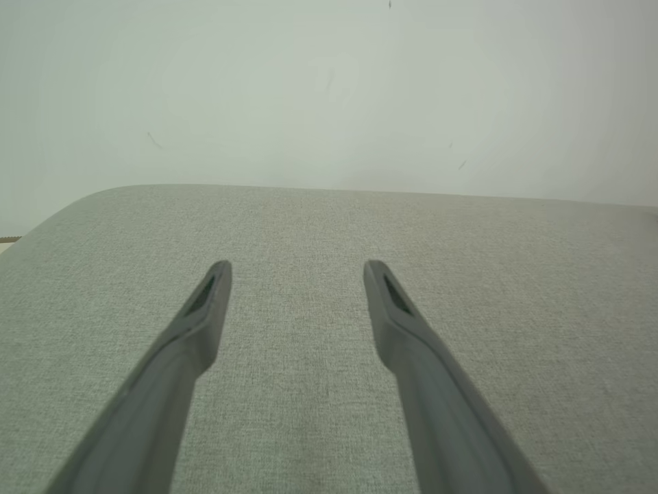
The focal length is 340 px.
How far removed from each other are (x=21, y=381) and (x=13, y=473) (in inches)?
2.19

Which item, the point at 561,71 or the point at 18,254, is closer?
the point at 18,254

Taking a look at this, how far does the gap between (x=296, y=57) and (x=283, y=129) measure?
113mm

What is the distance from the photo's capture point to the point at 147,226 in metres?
0.320

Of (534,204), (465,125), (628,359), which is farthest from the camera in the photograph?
(465,125)

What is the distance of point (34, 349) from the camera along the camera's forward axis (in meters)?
0.191

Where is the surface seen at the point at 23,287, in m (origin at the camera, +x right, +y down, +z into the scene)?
(-0.244, 0.033, 0.238)

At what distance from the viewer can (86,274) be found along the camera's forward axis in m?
0.253

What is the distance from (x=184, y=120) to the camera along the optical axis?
54.1cm

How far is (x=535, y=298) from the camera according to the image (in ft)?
0.897

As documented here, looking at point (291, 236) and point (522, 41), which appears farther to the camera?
point (522, 41)

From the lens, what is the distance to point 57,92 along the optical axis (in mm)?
499

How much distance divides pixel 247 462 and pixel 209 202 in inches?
11.19

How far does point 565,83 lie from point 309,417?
0.672 metres

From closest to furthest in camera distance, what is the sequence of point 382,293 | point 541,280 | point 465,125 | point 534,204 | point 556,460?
1. point 382,293
2. point 556,460
3. point 541,280
4. point 534,204
5. point 465,125

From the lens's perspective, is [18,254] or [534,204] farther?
[534,204]

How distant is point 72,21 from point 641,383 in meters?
0.771

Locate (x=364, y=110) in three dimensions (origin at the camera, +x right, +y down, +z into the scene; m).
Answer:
(0.059, -0.229, 0.567)

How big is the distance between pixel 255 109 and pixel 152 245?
346 mm

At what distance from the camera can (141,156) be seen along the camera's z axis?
0.563m

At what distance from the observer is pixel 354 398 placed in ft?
0.622

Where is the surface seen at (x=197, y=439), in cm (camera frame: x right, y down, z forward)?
(-6.6, 9.7, 16.3)

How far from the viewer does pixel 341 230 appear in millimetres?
337
